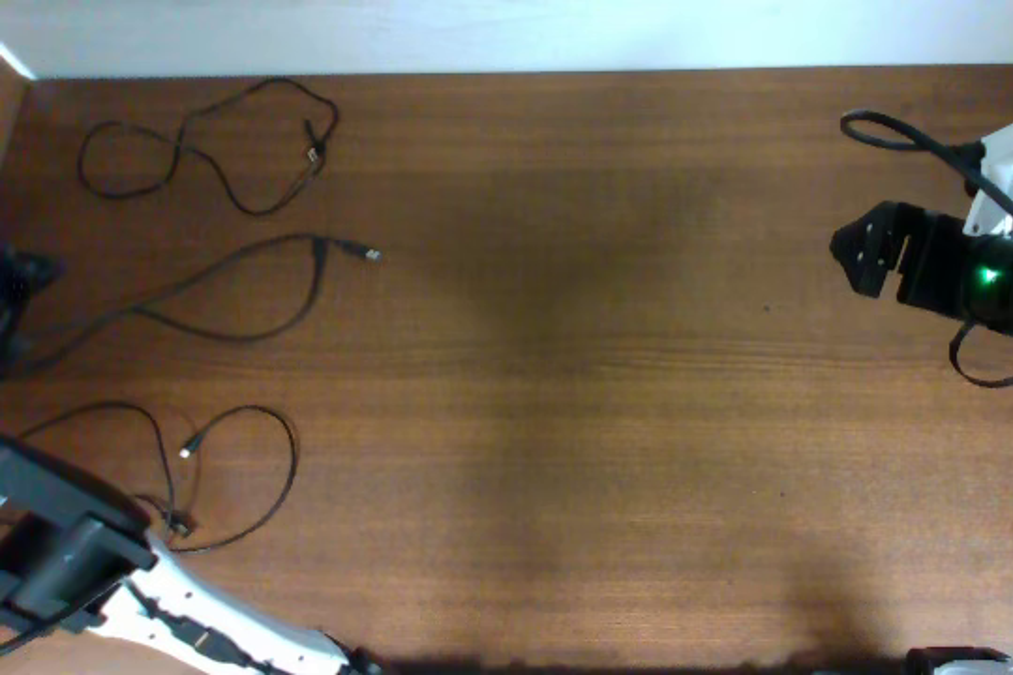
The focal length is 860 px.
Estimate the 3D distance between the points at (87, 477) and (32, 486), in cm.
6.0
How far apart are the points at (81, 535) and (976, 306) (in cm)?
59.3
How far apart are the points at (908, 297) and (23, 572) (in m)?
0.590
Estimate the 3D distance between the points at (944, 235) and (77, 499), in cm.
58.2
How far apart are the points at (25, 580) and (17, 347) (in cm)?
40.0
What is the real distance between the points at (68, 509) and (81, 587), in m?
0.057
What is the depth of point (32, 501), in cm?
50.9
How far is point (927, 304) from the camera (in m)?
0.588
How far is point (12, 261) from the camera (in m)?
0.738
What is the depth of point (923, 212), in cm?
58.6
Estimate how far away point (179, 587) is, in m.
0.585
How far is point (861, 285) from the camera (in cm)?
59.8
